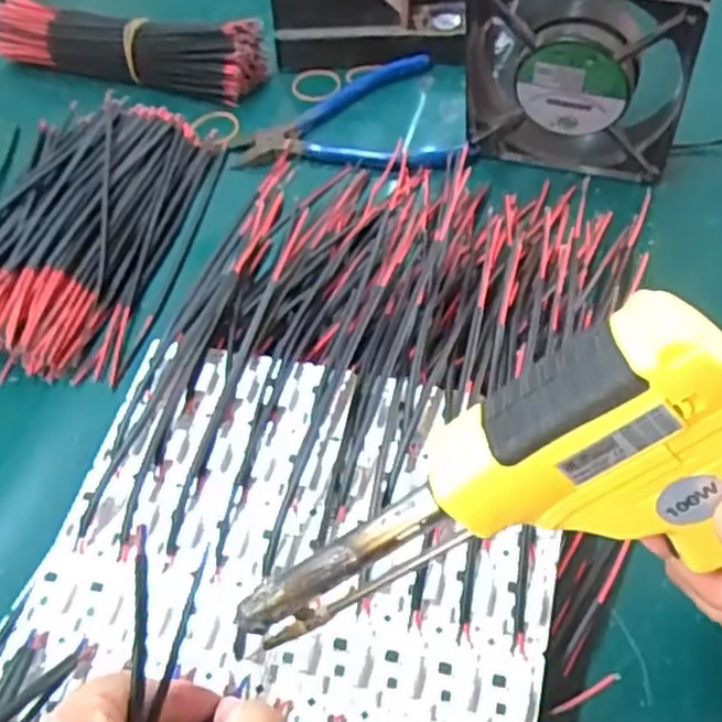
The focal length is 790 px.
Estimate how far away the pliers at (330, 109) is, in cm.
51.2
